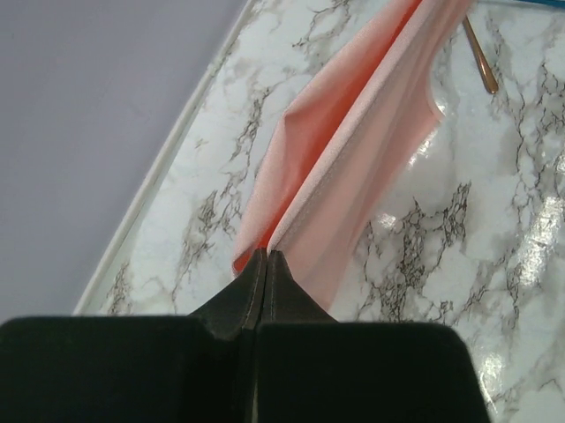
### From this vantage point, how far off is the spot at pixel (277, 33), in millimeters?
438

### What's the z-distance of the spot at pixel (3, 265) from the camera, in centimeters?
30.9

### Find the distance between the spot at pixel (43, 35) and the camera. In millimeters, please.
256

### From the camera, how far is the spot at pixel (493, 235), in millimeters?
338

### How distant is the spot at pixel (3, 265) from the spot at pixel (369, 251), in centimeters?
34.6

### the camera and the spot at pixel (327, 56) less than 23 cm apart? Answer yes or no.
no

